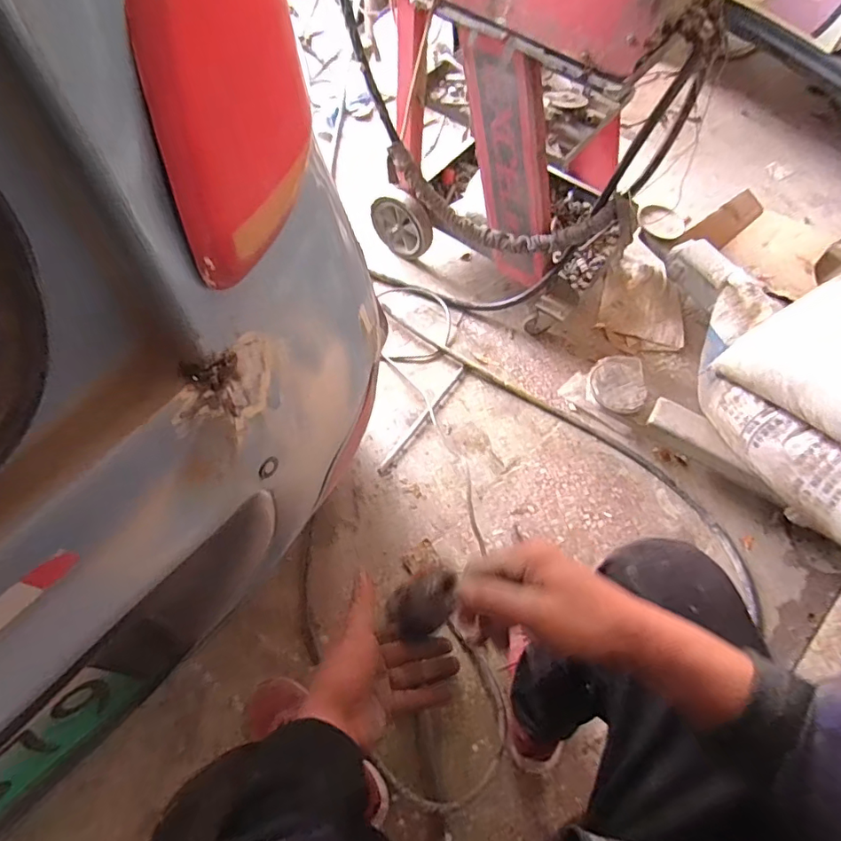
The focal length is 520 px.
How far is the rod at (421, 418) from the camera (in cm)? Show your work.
Endpoints: (461, 367), (381, 475)
Physical size ≈ 30.7 cm
Size in pixels = sqrt((461 - 381)^2 + (475 - 367)^2) = 134 px
Distance = focal length * physical size / size in pixels = 520 * 30.7 / 134 = 119.1 cm
